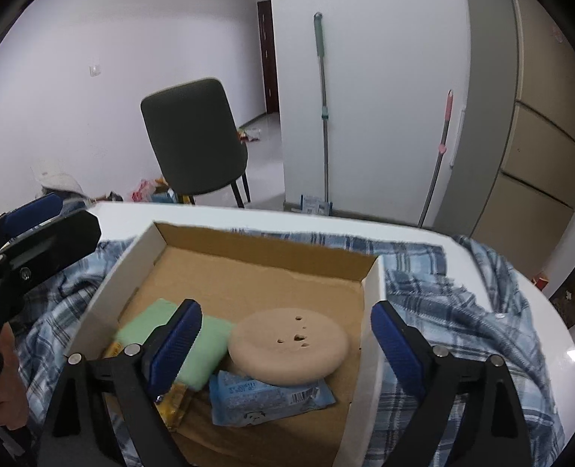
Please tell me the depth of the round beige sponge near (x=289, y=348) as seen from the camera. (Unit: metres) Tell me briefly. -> 0.128 meters, roughly.
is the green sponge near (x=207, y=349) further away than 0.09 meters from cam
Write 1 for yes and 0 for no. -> 1
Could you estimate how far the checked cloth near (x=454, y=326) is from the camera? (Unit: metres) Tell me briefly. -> Looks like 0.147 meters.
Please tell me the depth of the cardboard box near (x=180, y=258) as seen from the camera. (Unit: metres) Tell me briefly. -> Roughly 0.240 meters from the viewpoint.
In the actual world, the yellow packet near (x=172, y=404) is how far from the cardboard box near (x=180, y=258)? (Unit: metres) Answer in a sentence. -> I'd say 0.161 meters.
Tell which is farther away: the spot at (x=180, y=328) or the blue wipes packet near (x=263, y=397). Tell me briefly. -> The blue wipes packet near (x=263, y=397).
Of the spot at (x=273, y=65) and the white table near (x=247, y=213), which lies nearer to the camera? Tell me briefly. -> the white table near (x=247, y=213)
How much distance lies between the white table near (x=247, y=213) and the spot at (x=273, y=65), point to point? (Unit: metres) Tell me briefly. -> Around 3.858 meters, point to point.
